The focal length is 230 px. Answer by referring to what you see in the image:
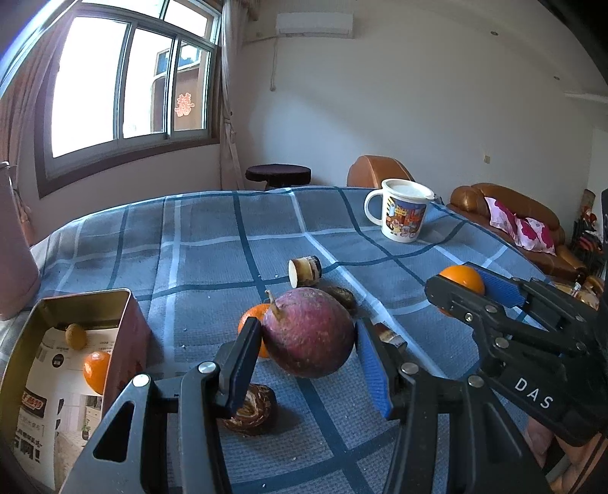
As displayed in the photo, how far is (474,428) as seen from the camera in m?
0.042

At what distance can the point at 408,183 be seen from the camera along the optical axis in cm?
40.9

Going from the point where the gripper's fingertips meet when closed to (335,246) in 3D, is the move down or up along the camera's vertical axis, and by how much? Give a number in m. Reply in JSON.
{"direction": "up", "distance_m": 0.060}

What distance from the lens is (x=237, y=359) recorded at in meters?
0.079

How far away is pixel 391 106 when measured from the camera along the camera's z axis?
6.289ft

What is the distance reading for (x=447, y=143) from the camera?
197.9 cm

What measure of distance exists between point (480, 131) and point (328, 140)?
1.811 m

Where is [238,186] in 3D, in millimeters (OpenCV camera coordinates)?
(-714, -798, 2308)

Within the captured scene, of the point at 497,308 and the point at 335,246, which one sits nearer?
the point at 497,308

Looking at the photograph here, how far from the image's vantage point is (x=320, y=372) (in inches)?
4.10

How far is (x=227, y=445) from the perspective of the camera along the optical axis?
11.1cm

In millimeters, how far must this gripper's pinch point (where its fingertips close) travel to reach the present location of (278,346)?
30

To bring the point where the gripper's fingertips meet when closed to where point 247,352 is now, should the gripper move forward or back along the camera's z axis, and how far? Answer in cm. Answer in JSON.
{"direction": "back", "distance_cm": 4.4}

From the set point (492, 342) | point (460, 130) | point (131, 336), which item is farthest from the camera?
point (460, 130)

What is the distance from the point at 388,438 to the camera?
121 mm

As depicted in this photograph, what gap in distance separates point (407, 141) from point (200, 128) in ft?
6.920

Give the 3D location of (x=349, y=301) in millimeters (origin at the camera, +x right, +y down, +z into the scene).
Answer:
(41, 37, 218)

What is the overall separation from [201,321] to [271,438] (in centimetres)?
12.9

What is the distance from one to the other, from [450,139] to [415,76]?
2.593 ft

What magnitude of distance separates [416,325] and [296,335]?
173mm

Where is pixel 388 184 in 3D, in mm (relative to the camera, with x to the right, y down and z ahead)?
(152, -143, 398)

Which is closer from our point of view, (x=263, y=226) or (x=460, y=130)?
(x=263, y=226)

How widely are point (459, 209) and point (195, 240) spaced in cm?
250.6

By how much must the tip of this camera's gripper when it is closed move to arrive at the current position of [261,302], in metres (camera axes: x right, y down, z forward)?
(-0.047, 0.008, 0.110)

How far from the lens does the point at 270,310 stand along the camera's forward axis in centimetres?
11.3

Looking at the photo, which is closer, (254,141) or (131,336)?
(131,336)

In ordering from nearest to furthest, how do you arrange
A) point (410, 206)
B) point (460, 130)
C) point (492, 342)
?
point (492, 342) < point (410, 206) < point (460, 130)
